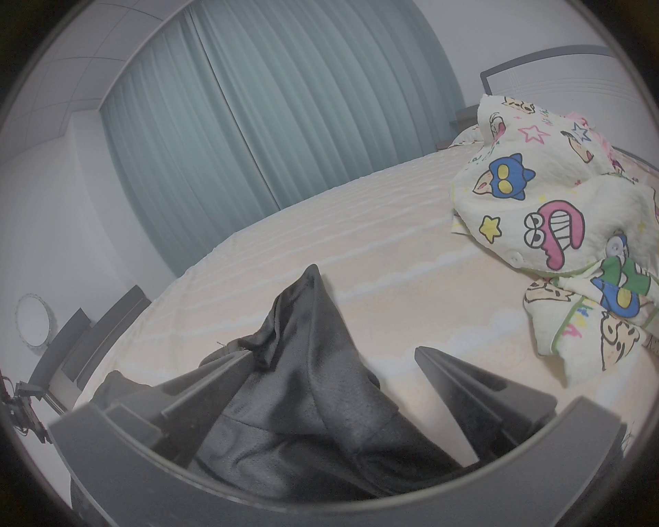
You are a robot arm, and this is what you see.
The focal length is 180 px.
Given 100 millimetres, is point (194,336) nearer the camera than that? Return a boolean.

false

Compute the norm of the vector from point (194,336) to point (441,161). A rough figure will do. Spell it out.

eight hundred twenty-four millimetres

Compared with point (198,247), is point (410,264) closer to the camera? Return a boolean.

true

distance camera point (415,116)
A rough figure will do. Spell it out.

nine hundred eighty-seven millimetres

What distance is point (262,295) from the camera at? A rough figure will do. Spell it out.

two hundred twenty-three millimetres

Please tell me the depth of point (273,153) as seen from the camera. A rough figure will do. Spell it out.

one thousand one hundred fifty millimetres

